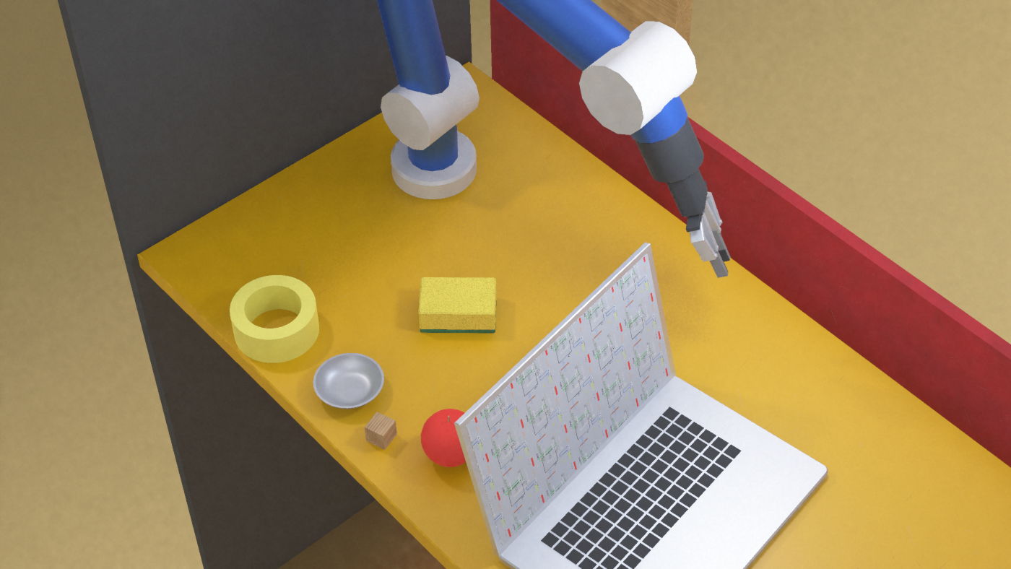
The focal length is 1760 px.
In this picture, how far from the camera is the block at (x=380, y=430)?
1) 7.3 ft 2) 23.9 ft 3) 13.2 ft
1
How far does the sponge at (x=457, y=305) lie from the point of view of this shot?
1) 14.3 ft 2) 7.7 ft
2
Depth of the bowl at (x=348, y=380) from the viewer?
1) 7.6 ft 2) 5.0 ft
1
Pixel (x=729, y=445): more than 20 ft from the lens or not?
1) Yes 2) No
2
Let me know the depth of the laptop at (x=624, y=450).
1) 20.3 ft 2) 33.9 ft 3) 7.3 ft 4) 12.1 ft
3
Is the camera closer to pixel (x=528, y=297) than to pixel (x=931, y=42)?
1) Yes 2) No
1
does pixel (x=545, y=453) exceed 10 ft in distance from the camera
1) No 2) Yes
1
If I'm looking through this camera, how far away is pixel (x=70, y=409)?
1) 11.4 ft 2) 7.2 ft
1
